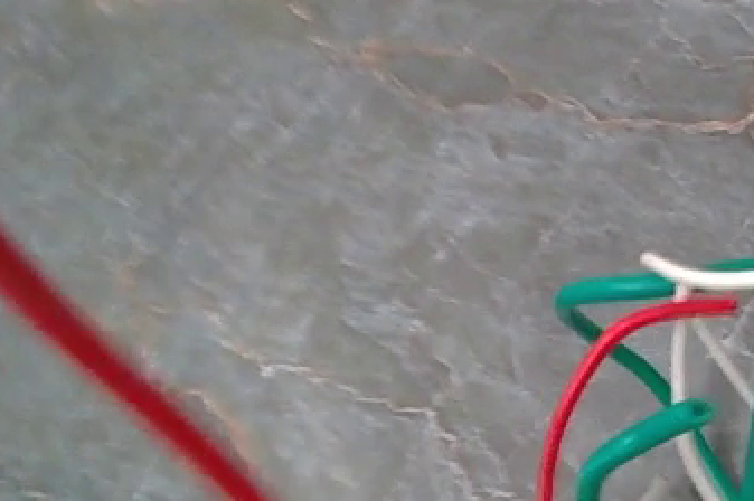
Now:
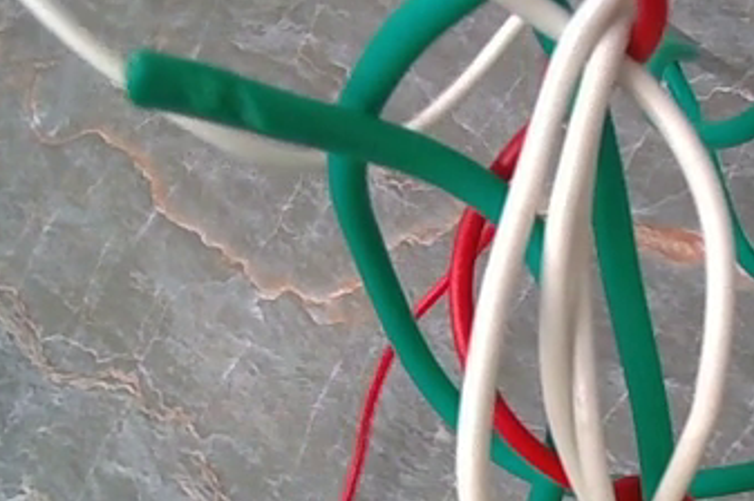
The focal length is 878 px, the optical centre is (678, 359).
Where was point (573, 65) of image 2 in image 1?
moved
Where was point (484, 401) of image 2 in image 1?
moved
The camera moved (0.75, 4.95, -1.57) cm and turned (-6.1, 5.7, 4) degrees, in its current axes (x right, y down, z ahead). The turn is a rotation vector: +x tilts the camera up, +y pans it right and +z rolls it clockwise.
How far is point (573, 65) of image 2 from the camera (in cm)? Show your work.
Same point in image 1: it moved, so can't triangulate
Depth ≈ 5.4 cm
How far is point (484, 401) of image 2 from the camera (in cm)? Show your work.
Same point in image 1: it moved, so can't triangulate
Depth ≈ 5.2 cm
